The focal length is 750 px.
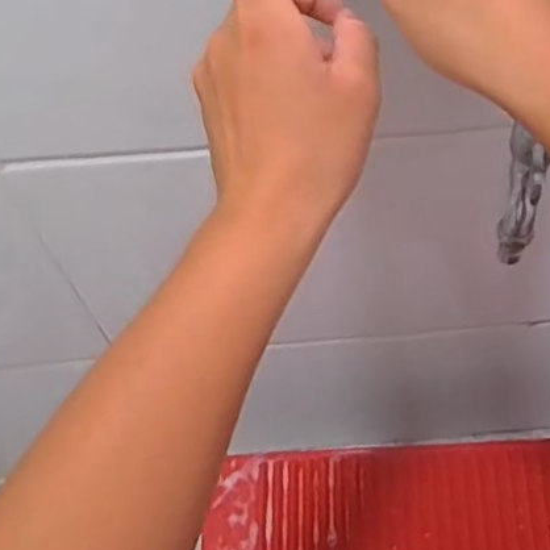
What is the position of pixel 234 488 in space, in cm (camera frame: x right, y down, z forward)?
(-3.9, 22.1, 78.0)

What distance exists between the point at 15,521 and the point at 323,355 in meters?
0.64

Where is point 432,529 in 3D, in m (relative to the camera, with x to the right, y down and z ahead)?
(0.157, 0.254, 0.723)

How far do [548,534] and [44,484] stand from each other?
58.8cm

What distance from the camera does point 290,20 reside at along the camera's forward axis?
297mm

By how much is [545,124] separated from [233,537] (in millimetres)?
611

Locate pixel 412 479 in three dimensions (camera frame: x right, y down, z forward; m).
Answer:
(0.142, 0.210, 0.750)

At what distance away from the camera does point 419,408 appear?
3.253ft

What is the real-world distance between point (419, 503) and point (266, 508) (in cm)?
15.6

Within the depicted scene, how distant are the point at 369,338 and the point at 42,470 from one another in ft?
2.09

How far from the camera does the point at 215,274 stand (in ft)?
0.94

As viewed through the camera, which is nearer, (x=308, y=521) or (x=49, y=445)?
(x=49, y=445)

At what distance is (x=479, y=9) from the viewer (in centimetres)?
25.8

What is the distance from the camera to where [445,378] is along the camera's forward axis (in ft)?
3.10

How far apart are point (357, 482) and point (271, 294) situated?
1.711 feet

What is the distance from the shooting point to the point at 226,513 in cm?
77.0

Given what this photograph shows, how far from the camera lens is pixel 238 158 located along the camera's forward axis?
0.30 meters

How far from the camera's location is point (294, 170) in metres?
0.29

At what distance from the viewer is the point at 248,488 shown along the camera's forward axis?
2.556ft
